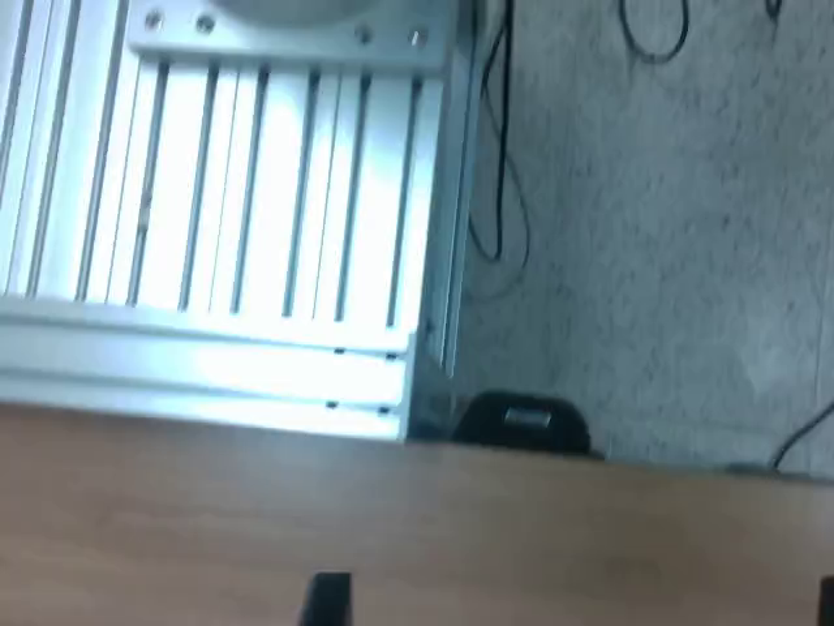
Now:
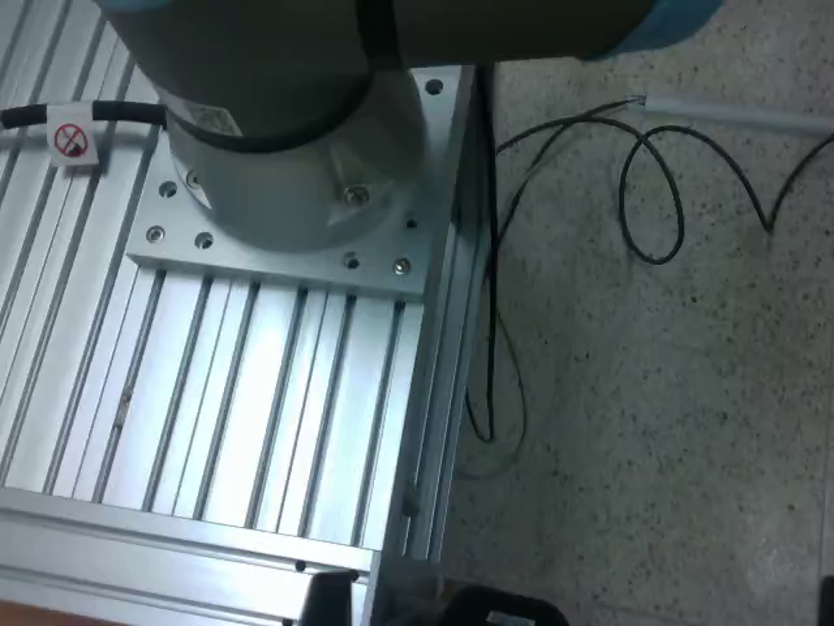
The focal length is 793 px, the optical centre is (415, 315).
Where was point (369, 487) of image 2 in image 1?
[402, 272]
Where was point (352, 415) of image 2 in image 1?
[378, 202]
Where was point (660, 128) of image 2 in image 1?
out of view
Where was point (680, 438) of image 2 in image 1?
[683, 245]
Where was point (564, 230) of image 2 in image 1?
[562, 37]
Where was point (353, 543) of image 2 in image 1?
[391, 326]
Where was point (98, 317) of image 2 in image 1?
[102, 119]
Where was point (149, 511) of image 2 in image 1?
[185, 310]
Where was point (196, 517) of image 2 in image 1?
[232, 311]
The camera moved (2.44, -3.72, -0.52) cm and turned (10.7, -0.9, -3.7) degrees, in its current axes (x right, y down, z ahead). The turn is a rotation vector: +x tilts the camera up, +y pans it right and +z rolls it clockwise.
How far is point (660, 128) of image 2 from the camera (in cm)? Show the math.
Match in image 1: out of view, so can't triangulate
Depth by eye ≈ 133.7 cm
